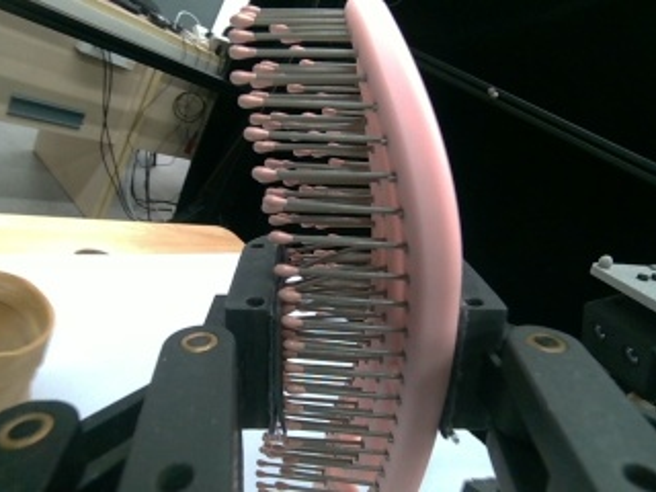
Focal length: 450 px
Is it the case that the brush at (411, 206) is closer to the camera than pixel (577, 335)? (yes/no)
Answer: yes
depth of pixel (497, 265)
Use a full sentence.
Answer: Pixel (497, 265) appears at a camera distance of 115.1 cm.
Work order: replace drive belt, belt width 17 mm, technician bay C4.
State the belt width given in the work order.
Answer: The belt width is 17 mm.
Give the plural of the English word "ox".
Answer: Oxen
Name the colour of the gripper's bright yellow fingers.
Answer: The gripper's fingers are black, not bright yellow.
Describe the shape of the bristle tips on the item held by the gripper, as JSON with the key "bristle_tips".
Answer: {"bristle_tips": "rounded, bead-like"}
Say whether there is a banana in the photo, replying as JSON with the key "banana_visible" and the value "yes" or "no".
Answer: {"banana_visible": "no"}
